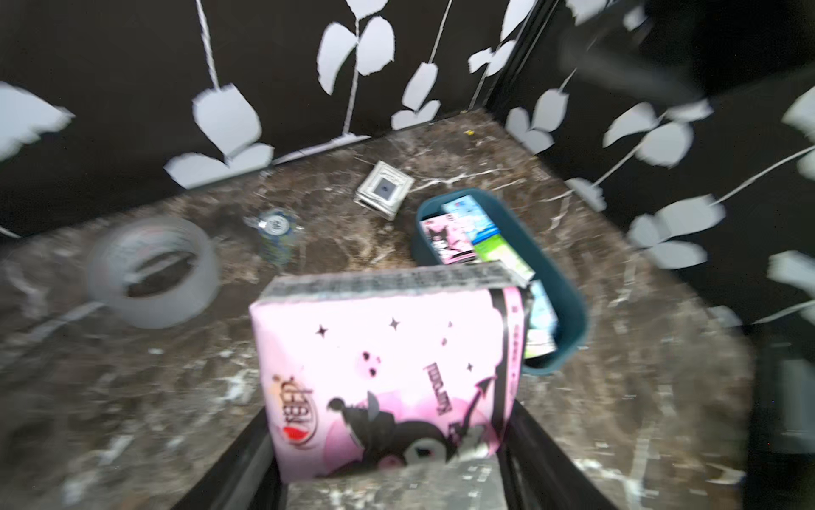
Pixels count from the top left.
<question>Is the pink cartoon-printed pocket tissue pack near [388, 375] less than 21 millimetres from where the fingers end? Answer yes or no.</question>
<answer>no</answer>
